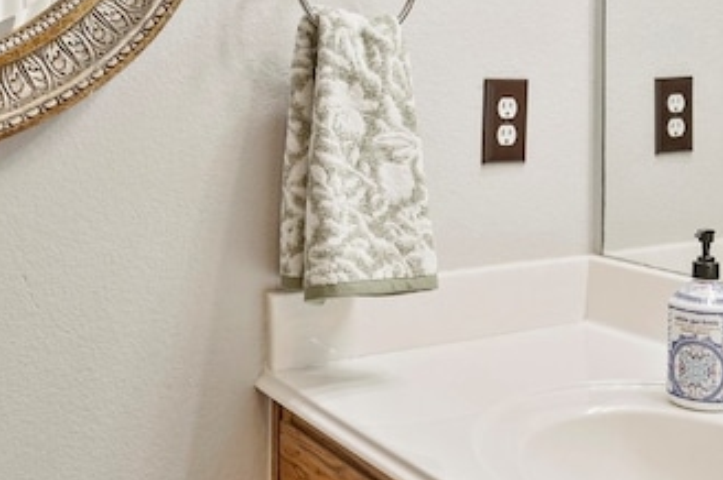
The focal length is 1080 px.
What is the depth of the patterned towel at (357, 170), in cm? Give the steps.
Opposite edges: (357, 13), (357, 297)
Real span: about 32.8 cm
Apparent span = 297 - 13 = 284 px
Depth = focal length * real span / apparent span = 1080 * 32.8 / 284 = 124.7 cm
